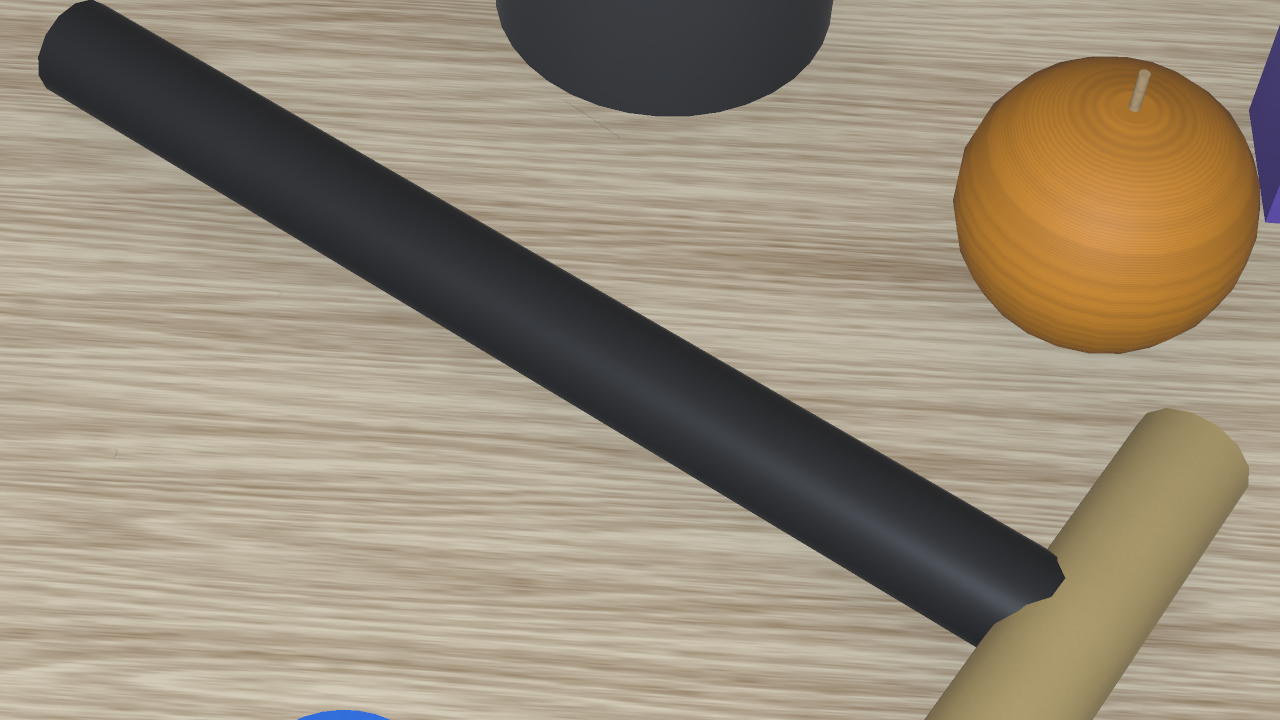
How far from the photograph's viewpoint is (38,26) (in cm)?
56.8

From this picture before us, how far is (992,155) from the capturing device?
0.49 metres

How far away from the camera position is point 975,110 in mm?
563

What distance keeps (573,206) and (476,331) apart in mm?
57

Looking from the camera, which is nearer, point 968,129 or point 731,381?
point 731,381

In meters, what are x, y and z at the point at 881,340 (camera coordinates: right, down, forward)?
(0.056, -0.004, 0.516)

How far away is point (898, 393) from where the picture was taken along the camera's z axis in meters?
0.51

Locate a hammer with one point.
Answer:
(693, 401)

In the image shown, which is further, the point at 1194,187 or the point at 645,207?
the point at 645,207

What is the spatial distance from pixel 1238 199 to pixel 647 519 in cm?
14.4

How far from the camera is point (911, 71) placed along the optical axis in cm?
57.1

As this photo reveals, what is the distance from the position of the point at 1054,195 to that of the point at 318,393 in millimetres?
167

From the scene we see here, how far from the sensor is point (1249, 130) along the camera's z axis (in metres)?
0.56

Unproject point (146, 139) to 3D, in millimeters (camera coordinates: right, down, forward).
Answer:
(-116, -52, 527)

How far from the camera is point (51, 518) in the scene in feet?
1.56

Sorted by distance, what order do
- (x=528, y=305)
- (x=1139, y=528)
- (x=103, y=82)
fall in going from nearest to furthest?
(x=1139, y=528)
(x=528, y=305)
(x=103, y=82)

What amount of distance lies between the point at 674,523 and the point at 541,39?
0.14 metres

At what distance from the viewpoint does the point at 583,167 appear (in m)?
0.55
